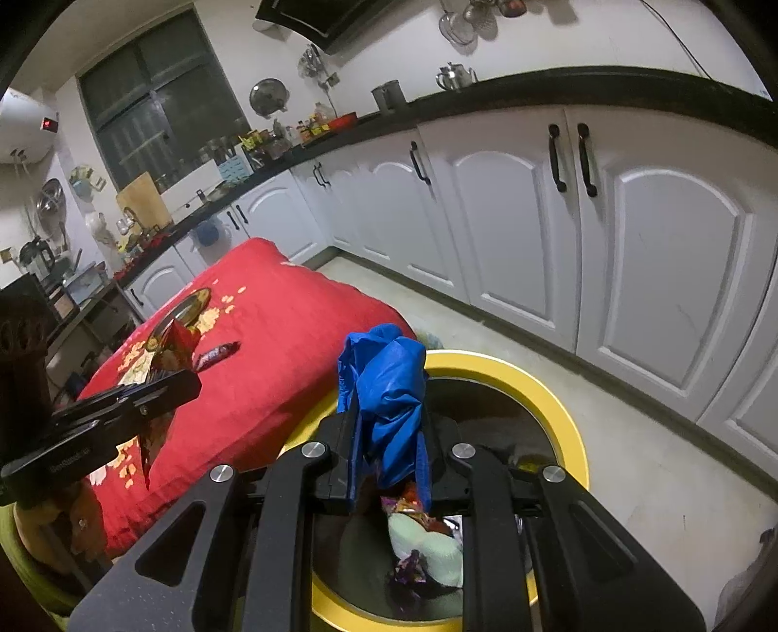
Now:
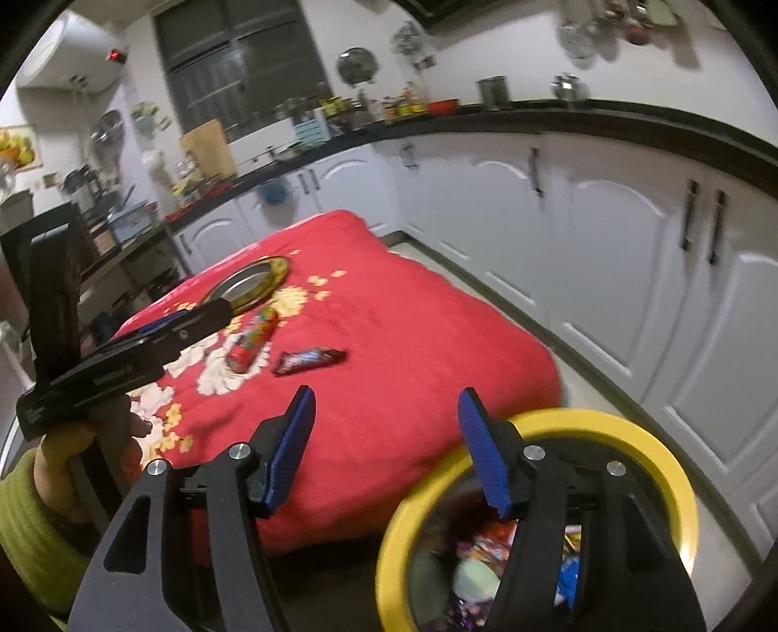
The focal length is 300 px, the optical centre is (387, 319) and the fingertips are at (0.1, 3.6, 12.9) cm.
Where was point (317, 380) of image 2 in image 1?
[220, 368]
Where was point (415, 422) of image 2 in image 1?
[275, 380]
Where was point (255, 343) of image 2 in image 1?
[185, 356]
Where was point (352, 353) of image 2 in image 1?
[242, 343]
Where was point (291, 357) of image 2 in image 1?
[203, 356]
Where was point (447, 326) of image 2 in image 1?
[307, 308]
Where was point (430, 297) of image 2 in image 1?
[300, 289]
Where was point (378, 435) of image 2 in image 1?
[251, 394]
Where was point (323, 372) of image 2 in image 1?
[224, 361]
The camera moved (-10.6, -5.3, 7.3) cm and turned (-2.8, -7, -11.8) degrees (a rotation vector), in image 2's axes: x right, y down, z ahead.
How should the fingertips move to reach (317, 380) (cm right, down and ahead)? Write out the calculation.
Same point in image 1: (220, 368)
Lens distortion: large, but it has little effect on this depth
With the camera's turn undone = (220, 368) rotated by (2.8, 7, 11.8) degrees = (261, 321)
Disparity in y = 321 − 380 = -59 px
Pixels from centre = 321 − 319 = 2 px
Depth = (focal length × move down − pixels from centre × move ahead) / disparity = (300 × (-5.3) − 2 × 7.3) / (-59) = (-1590 − 14.6) / (-59) = -1604.6 / (-59) = 27.2 cm
Right of the camera ≈ -6.5 cm
Down from the camera ≈ 5.7 cm
Offset = (right, down, depth) − fingertips = (-6.5, 5.7, 27.2) − (0.1, 3.6, 12.9) = (-6.6, 2.1, 14.3) cm
Would closing now pinch that exact spot? no
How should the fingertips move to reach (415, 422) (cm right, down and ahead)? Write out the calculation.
Same point in image 1: (275, 380)
Lens distortion: too large to triangulate
Estimated depth ≈ 21.8 cm
Right of the camera ≈ 2.2 cm
Down from the camera ≈ 7.9 cm
Offset = (right, down, depth) − fingertips = (2.2, 7.9, 21.8) − (0.1, 3.6, 12.9) = (2.1, 4.3, 8.9) cm
Would closing now pinch that exact spot? no
